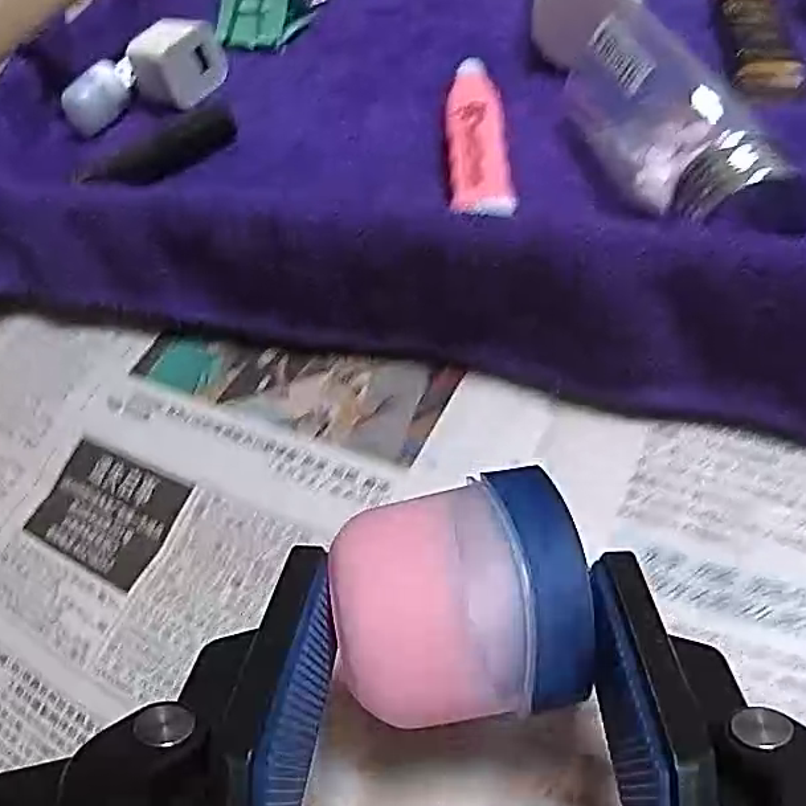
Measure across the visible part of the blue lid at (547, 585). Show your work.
Real span ~ 3.5 cm
Edge pixels: (523, 467), (572, 703)
Apparent span = sqrt((572 - 523)**2 + (703 - 467)**2) = 241 px
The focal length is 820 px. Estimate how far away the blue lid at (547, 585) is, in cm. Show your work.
Distance from the camera = focal length * real span / apparent span = 820 * 3.5 / 241 = 11.9 cm
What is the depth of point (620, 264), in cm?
15.3
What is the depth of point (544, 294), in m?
0.162
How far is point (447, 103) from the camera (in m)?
0.233
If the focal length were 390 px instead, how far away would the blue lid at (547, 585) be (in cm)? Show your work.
Distance from the camera = focal length * real span / apparent span = 390 * 3.5 / 241 = 5.7 cm
